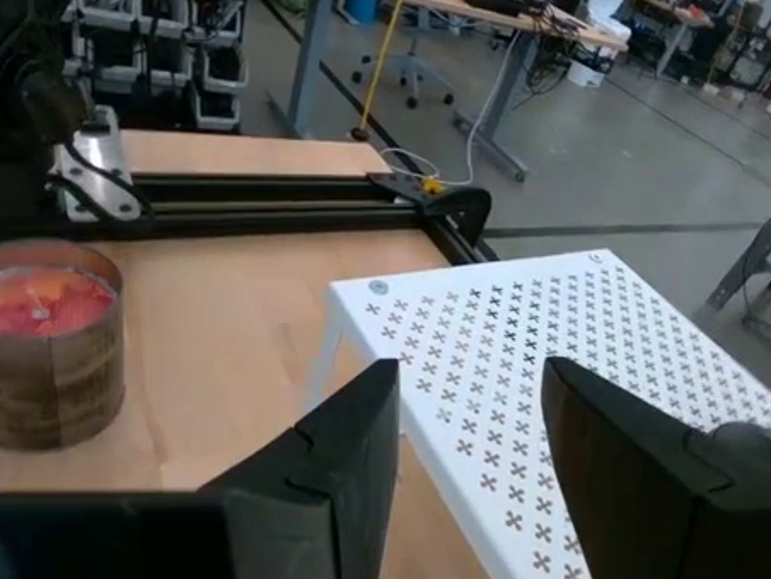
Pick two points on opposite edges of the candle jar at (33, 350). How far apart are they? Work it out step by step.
Actual span ≈ 10.9 cm
Endpoints: (30, 243), (36, 450)
Span in the image = √((36 - 30)² + (450 - 243)²) = 207 px
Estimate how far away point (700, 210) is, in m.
3.347
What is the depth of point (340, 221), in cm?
53.1
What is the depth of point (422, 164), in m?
2.643
